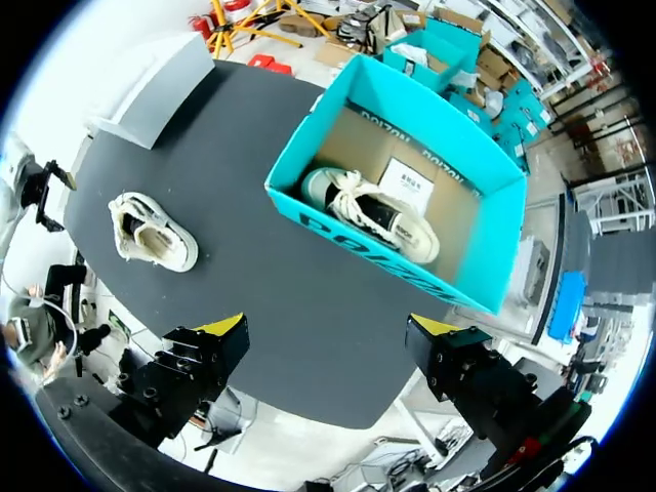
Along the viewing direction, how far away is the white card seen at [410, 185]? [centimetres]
41.4cm.

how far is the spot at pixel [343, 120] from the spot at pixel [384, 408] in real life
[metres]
0.653m.

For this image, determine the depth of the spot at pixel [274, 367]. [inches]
14.4in.

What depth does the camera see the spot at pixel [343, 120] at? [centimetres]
40.0cm.

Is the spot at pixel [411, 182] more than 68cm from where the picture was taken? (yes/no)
No.

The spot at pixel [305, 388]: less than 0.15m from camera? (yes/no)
No.

